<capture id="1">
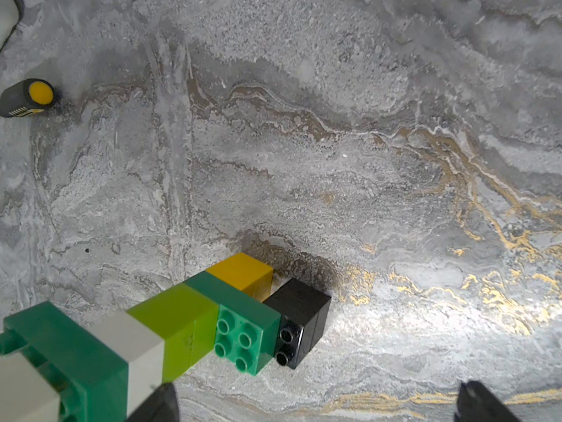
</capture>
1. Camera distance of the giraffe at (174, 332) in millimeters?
192
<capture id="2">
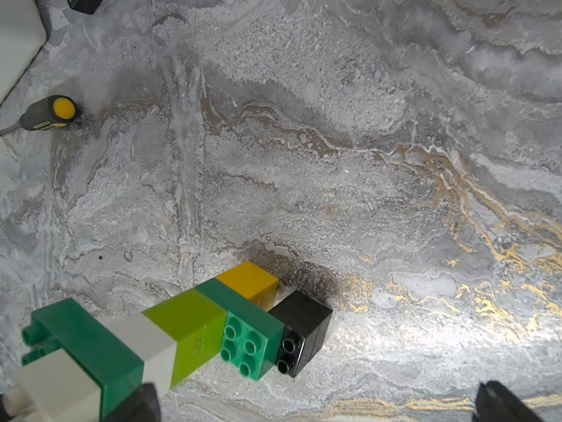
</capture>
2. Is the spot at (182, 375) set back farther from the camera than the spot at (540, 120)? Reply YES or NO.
YES
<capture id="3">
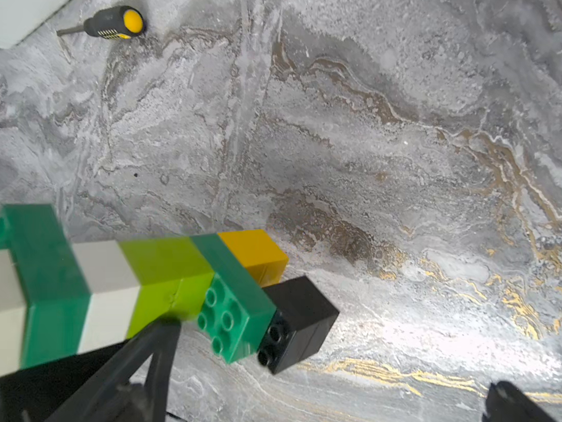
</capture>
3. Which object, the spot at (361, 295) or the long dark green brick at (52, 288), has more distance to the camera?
spot at (361, 295)
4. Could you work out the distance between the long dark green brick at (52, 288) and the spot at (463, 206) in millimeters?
212
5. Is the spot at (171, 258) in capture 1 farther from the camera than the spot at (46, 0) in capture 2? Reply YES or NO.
NO
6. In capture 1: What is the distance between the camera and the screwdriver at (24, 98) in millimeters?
338
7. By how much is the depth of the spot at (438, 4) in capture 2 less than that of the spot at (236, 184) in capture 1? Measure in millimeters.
84
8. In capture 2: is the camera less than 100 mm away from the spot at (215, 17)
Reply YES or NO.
NO
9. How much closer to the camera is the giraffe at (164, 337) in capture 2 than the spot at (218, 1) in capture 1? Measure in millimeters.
39
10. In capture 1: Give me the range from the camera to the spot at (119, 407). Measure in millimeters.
173
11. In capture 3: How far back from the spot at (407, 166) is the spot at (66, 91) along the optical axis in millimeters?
254
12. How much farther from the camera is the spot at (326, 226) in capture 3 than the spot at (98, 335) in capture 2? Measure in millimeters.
74
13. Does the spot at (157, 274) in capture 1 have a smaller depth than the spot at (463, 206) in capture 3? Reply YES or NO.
NO
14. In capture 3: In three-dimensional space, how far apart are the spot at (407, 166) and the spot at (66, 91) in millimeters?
454
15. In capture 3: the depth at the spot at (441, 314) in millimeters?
221
